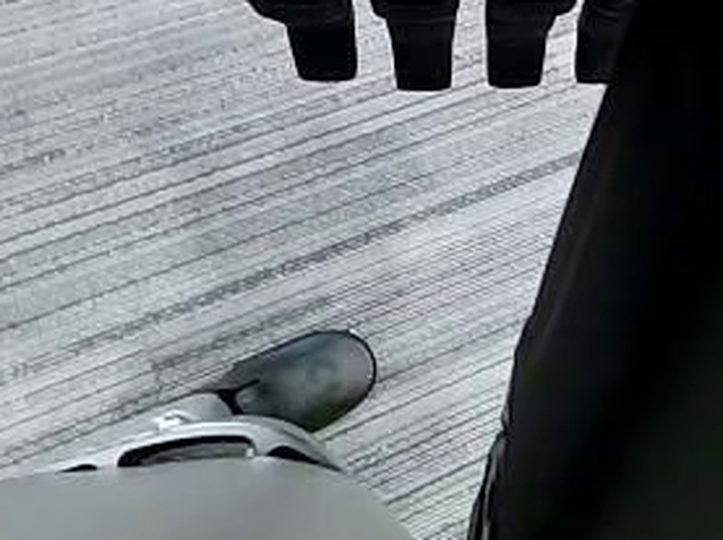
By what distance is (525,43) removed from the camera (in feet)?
0.46

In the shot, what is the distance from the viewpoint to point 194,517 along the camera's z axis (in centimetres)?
11.1

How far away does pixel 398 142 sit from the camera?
0.64 m

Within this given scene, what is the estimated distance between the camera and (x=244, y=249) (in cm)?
62.1

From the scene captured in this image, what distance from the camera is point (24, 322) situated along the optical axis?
608mm

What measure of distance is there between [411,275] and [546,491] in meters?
0.57

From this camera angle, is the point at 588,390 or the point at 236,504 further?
the point at 236,504

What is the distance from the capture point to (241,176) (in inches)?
24.58

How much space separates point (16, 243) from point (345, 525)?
0.55 m

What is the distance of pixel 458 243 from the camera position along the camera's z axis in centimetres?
63.4

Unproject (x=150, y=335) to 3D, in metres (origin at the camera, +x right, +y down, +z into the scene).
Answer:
(-0.149, 0.045, 0.612)

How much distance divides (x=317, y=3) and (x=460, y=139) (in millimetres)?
532

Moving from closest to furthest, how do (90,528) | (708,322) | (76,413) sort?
(708,322), (90,528), (76,413)

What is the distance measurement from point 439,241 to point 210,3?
0.26 m

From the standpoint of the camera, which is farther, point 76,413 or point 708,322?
point 76,413

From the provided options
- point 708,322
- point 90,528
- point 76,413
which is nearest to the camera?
point 708,322

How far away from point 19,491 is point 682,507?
100mm

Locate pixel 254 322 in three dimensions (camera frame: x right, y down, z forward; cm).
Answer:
(-7.6, 3.7, 61.7)

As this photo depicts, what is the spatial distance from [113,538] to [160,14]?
1.929ft

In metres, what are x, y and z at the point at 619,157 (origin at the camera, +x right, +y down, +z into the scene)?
(0.017, -0.007, 0.050)

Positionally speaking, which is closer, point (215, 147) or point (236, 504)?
point (236, 504)

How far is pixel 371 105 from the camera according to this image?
637mm

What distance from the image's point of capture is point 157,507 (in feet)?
0.37
